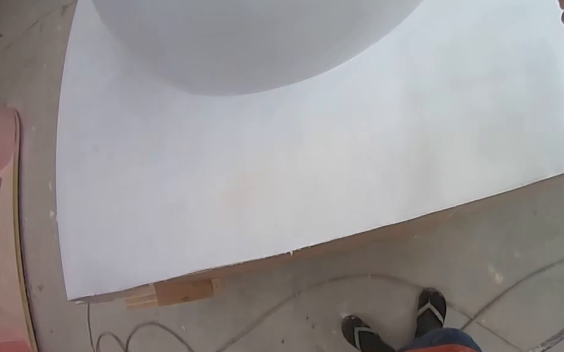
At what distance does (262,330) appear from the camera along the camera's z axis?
4.946 feet

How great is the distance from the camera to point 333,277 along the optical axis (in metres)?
1.41

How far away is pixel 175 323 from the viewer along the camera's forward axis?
1.63 metres

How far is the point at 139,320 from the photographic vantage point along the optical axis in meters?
1.73

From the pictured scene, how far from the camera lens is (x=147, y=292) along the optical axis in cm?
86.4

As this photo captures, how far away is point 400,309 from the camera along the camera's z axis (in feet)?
4.23

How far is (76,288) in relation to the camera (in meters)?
0.85

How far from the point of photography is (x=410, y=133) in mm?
611

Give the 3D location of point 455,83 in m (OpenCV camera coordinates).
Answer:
(0.308, -0.174, 0.609)

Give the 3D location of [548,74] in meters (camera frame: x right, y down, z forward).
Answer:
(0.486, -0.203, 0.548)

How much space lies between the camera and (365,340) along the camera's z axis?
1.31 metres
